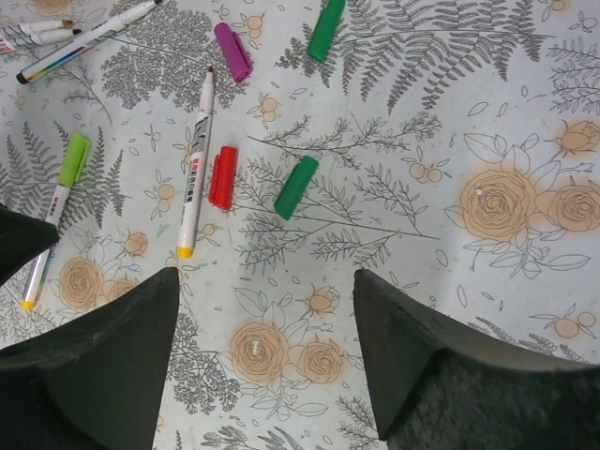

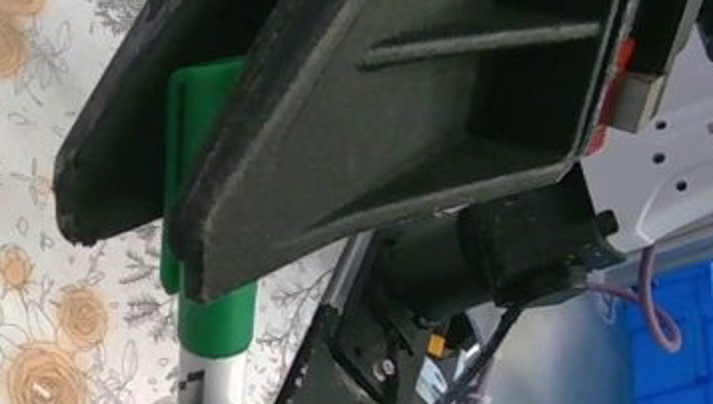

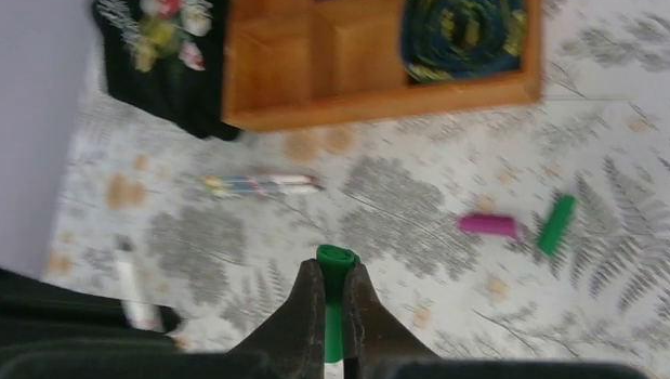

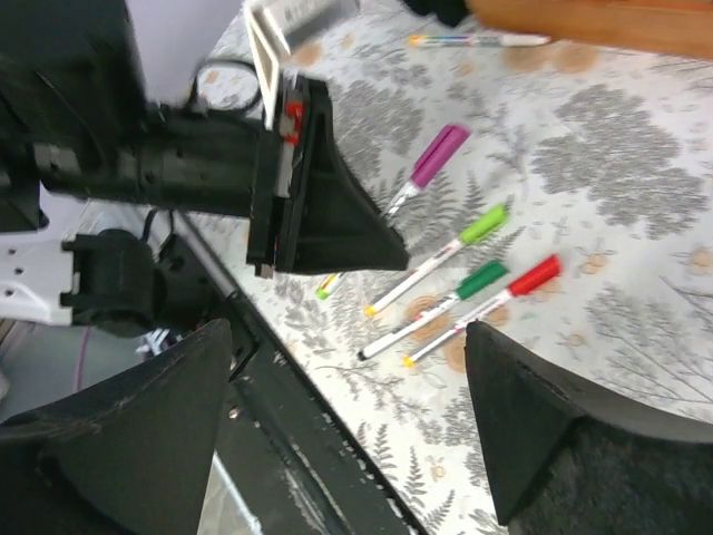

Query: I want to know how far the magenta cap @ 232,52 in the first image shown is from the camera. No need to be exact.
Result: It's 11 in away.
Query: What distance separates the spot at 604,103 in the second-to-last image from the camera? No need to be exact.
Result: 12 in.
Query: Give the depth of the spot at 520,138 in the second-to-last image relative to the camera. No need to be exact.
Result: I'd say 13 in.
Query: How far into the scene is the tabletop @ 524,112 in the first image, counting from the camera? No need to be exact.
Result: Estimated at 10 in.
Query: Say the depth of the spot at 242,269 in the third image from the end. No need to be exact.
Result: The spot at 242,269 in the third image from the end sits about 4 in away.
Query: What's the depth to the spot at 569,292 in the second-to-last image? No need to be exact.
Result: It's 12 in away.
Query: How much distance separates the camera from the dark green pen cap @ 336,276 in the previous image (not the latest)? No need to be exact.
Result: Estimated at 5 in.
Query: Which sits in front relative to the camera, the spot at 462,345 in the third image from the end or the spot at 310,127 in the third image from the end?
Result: It looks like the spot at 310,127 in the third image from the end is nearer.
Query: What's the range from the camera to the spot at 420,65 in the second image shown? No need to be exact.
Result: 5 in or so.
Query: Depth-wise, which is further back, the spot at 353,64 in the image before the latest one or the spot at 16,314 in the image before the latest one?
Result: The spot at 353,64 in the image before the latest one sits farther back.
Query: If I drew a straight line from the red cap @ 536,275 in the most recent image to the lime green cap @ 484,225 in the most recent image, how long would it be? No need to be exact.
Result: Just about 2 in.
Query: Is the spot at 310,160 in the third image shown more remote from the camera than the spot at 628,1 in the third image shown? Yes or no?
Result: yes
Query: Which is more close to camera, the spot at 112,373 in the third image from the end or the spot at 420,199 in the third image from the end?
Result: The spot at 420,199 in the third image from the end is closer to the camera.
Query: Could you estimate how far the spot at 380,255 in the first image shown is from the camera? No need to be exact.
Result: That's 10 in.
